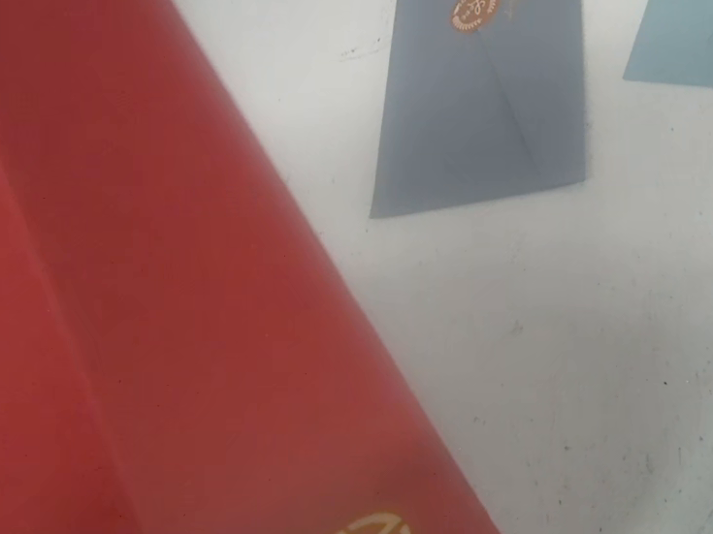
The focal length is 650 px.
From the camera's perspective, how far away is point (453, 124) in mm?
314

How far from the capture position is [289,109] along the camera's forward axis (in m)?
0.38

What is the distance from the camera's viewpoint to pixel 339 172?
0.34 meters

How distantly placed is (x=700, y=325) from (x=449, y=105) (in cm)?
15.1

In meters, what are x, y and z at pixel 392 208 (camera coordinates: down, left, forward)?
(-0.027, -0.019, 0.316)

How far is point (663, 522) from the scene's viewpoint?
0.21 m

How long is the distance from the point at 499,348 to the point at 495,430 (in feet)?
0.10

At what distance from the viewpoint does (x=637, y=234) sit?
248 millimetres

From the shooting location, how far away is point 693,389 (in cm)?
22.2

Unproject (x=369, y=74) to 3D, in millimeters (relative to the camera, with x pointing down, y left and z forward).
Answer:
(-102, -9, 358)

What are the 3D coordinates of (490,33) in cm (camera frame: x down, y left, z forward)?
(-11.2, -7.0, 32.0)

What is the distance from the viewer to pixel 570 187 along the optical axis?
10.60 inches

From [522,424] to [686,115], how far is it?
0.13m

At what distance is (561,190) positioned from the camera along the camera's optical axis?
0.27m

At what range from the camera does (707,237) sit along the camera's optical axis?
23.4 centimetres
